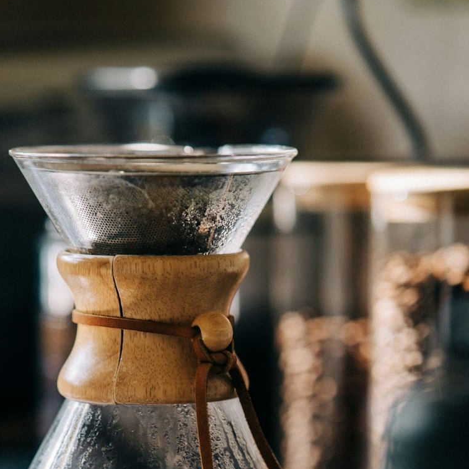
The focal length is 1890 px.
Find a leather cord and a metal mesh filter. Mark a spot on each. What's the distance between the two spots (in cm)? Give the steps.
Leather cord: pixel (202, 405), depth ≈ 82.7 cm
Metal mesh filter: pixel (152, 203), depth ≈ 81.5 cm
Difference across the image ≈ 9.0 cm
Depth difference = 82.7 - 81.5 = 1.2 cm
Total distance = √(difference across the image² + depth difference²) = √(9.0² + 1.2²) = 9.1 cm
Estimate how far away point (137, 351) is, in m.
0.834
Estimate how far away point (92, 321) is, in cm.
84.4
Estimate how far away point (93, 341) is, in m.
0.849
